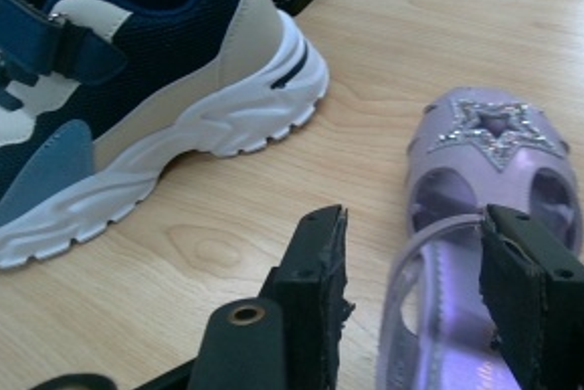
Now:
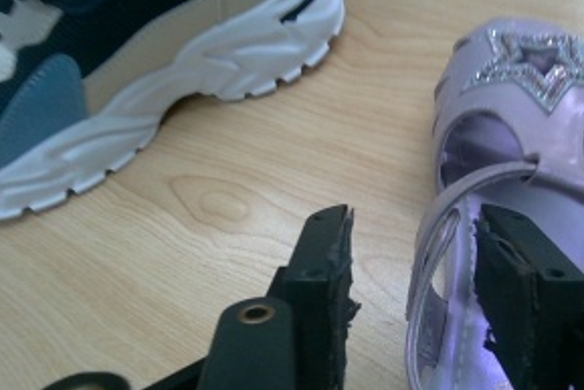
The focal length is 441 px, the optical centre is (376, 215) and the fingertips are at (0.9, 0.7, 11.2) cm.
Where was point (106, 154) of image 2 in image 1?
[109, 206]
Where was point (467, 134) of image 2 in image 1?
[436, 187]
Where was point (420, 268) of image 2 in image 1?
[391, 300]
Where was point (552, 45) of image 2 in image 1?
[505, 112]
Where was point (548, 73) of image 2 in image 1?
[501, 137]
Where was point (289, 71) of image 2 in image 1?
[279, 130]
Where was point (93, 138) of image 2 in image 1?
[98, 192]
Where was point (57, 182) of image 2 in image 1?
[62, 233]
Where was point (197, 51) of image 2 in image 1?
[195, 114]
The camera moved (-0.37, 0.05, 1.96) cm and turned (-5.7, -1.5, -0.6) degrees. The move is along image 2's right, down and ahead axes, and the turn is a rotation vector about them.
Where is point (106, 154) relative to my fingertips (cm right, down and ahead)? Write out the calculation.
In image 1: (109, 206)
Lens distortion: small
Without the rotation = (109, 206) rotated by (5.7, 1.5, 0.6) degrees = (123, 160)
Shift in x = 123 - 106 = 17 px
Pixels from centre = 123 - 376 = -253 px
Depth = (focal length × move right - pixels from centre × move ahead) / shift = (441 × (-0.37) - (-253) × 1.96) / 17 = (-163.17 - (-495.88)) / 17 = 332.71 / 17 = 19.6 cm
Right of the camera ≈ -12.2 cm
Down from the camera ≈ -2.7 cm
From the fingertips = (right, down, depth) - fingertips = (-12.2, -2.7, 19.6) - (0.9, 0.7, 11.2) = (-13.1, -3.4, 8.4) cm
Would the fingertips close on that exact spot? no
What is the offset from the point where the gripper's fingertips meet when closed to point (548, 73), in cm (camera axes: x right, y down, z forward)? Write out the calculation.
In image 1: (501, 137)
Lens distortion: small
Without the rotation = (501, 137) rotated by (5.7, 1.5, 0.6) degrees = (518, 91)
Shift in x = 518 - 548 = -30 px
Pixels from centre = 518 - 376 = 142 px
Depth = (focal length × move right - pixels from centre × move ahead) / shift = (441 × (-0.37) - 142 × 1.96) / (-30) = (-163.17 - 278.32) / (-30) = -441.49 / (-30) = 14.7 cm
Right of the camera = (x - centre x) × depth / focal length = (548 - 376) × 14.7 / 441 = 5.7 cm
Down from the camera = (y - centre y) × depth / focal length = (73 - 215) × 14.7 / 441 = -4.7 cm
From the fingertips = (right, down, depth) - fingertips = (5.7, -4.7, 14.7) - (0.9, 0.7, 11.2) = (4.8, -5.4, 3.5) cm
Would the fingertips close on that exact spot? no
